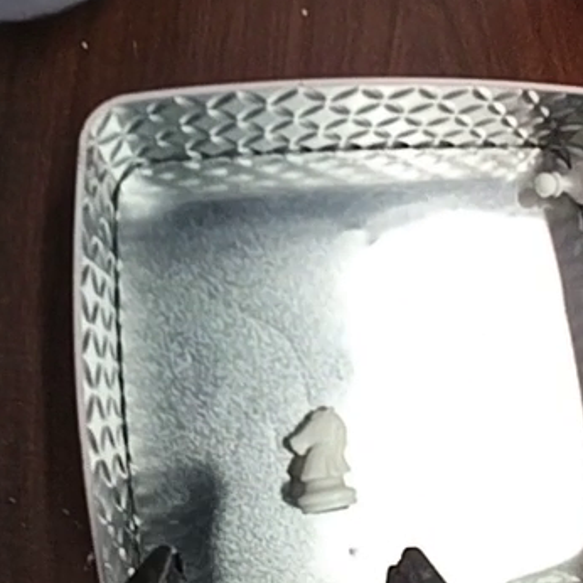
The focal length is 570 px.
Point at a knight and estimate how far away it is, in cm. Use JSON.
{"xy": [320, 460], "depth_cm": 17.2}
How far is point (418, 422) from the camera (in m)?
0.177
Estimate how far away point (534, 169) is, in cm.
19.8
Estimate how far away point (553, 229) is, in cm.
19.3
